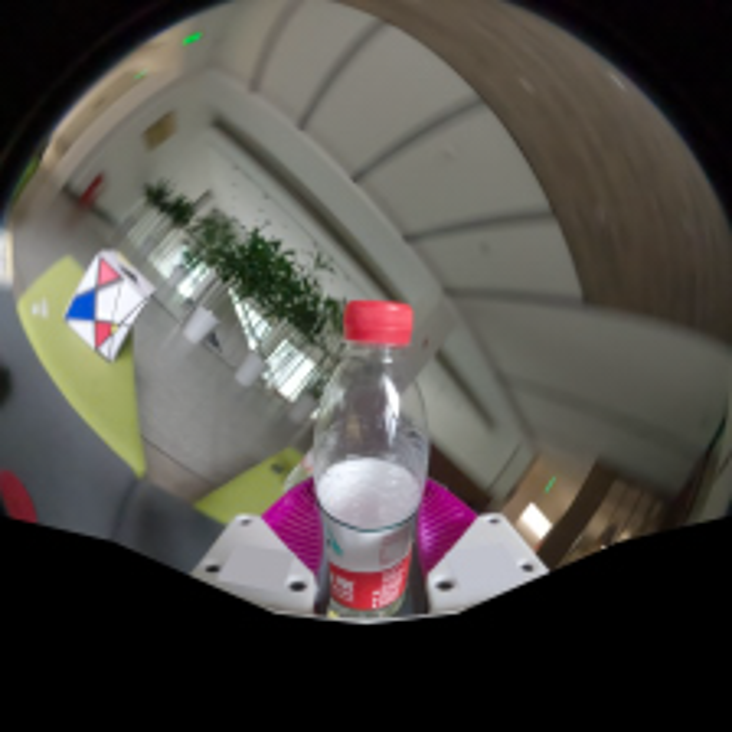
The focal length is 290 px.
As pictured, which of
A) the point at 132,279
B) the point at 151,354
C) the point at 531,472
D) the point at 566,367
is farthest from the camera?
the point at 531,472

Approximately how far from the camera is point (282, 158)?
375.4 cm

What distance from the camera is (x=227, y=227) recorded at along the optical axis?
480.1cm

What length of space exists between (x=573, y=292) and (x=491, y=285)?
4.134ft

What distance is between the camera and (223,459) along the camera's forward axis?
1466 mm

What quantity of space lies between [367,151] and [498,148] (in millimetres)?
1737

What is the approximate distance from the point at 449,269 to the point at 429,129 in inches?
87.73

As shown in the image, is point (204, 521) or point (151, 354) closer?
point (204, 521)

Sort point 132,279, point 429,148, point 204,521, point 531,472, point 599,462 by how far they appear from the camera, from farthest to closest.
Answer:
point 531,472
point 599,462
point 429,148
point 132,279
point 204,521

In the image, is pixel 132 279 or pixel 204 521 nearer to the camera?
pixel 204 521

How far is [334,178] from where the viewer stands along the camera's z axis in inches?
141.19

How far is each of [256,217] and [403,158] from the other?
18.890 feet

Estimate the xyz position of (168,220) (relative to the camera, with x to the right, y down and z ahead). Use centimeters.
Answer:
(-438.2, -319.7, 451.7)

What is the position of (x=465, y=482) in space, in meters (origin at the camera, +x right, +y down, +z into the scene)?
(2.526, 2.973, 6.549)

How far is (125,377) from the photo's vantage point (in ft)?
1.838

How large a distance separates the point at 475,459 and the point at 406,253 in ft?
23.732

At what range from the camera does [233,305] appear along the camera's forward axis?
196.46 inches

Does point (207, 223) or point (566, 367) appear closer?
point (566, 367)

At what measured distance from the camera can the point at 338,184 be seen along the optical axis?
370.4 centimetres

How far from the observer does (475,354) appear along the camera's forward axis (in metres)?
5.524

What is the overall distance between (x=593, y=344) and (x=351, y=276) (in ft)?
17.264

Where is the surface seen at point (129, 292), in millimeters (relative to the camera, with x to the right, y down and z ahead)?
(-585, -179, 497)

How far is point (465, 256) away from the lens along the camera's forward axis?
342.9cm
